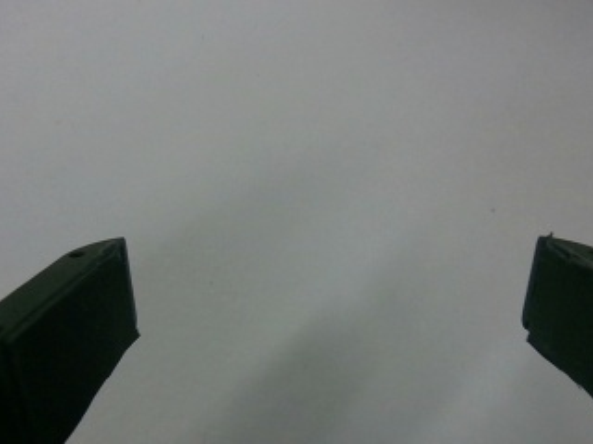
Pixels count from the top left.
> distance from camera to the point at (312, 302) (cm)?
about 15.8 cm
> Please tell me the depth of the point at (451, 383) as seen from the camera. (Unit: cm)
about 14.1 cm
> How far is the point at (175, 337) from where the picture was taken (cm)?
about 15.2 cm
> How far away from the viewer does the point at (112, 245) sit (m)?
about 0.084 m
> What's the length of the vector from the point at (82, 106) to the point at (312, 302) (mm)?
about 171 mm
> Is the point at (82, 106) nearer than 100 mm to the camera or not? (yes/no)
no
